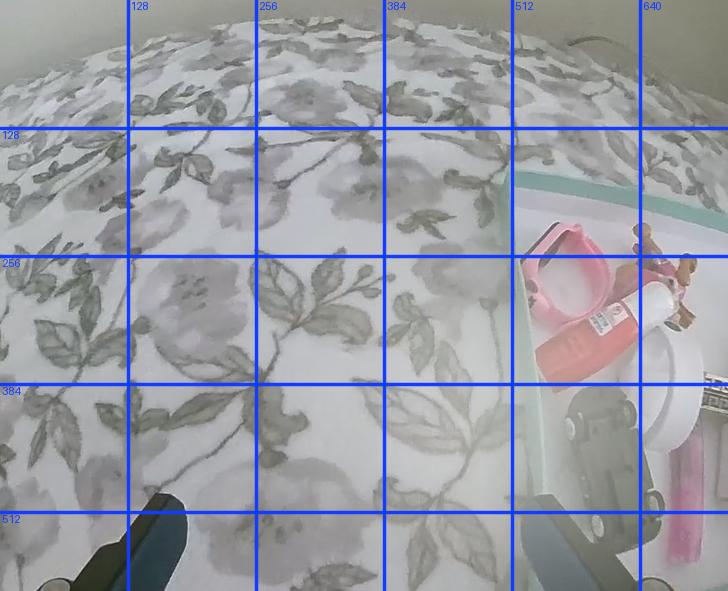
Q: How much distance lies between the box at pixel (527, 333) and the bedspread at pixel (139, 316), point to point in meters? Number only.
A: 0.208
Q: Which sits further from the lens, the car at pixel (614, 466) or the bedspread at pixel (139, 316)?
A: bedspread
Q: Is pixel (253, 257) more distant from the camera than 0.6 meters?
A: Nope.
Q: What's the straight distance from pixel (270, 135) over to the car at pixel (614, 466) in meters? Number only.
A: 0.302
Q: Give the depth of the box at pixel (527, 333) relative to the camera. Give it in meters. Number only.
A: 0.192
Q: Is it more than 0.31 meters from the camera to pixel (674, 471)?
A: Nope.
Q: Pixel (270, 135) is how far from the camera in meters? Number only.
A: 0.311
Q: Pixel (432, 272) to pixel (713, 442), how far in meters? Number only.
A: 0.193
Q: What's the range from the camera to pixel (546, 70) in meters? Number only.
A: 0.376
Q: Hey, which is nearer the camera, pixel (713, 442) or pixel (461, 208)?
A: pixel (713, 442)
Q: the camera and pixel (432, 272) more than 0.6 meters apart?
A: Nope.
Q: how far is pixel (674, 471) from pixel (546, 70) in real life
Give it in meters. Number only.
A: 0.377
